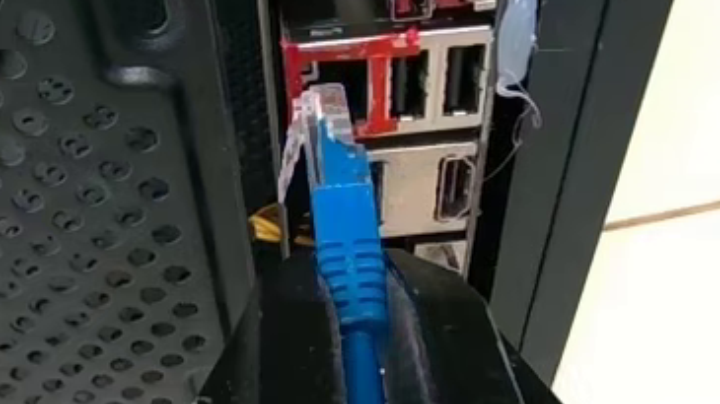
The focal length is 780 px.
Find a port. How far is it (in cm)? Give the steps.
Pixel: (464, 64)
Endpoints: (460, 112), (466, 45)
Size in pixels = √((466 - 460)² + (112 - 45)²) = 67 px
True size ≈ 1.2 cm
Distance = focal length × true size / size in pixels = 780 × 1.2 / 67 = 14.0 cm
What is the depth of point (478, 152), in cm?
13.9
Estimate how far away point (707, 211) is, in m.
0.26
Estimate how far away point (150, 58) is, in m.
0.12
